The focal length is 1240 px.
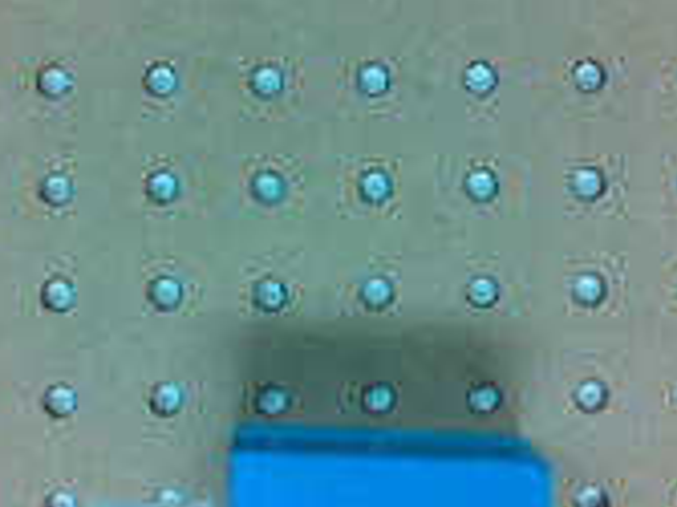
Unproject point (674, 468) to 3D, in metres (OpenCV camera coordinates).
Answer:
(0.079, 0.051, 0.302)

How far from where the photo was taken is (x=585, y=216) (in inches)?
11.70

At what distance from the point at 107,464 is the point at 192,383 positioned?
28mm

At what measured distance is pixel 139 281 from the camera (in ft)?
0.958

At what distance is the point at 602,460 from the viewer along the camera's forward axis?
0.301m

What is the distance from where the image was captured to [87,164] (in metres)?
0.290

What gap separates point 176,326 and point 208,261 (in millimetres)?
17

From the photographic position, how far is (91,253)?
0.291 meters

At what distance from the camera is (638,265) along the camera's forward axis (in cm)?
29.9

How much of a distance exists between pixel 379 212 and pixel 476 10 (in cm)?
5.3

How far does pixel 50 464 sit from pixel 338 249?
0.279 ft

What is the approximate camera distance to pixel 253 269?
293mm

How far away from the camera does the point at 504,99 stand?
0.295 m

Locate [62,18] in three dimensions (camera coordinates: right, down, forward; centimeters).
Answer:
(-6.5, -5.5, 28.8)

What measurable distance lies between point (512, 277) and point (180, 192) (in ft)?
0.266

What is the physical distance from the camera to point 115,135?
29.0cm

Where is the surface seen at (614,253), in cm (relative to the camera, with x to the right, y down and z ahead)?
(6.5, 0.0, 29.8)

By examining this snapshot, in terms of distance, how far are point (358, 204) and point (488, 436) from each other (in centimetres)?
6.2
